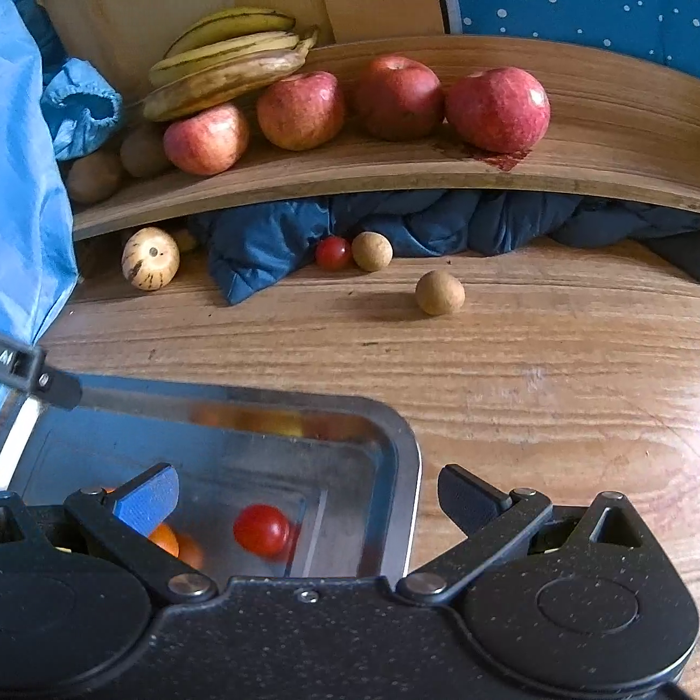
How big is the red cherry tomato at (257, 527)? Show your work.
Real size ≈ 2.6 cm
Edge pixels: (237, 517), (287, 542)
Apparent size = √((287 − 237)² + (542 − 517)²) = 56 px
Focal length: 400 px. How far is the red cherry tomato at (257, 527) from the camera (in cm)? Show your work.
Distance = focal length × real size / apparent size = 400 × 2.6 / 56 = 18.6 cm
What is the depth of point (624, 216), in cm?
20.5
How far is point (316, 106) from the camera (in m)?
0.227
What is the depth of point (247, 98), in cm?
25.4
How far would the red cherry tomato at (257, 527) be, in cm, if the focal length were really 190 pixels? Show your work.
Distance = focal length × real size / apparent size = 190 × 2.6 / 56 = 8.8 cm
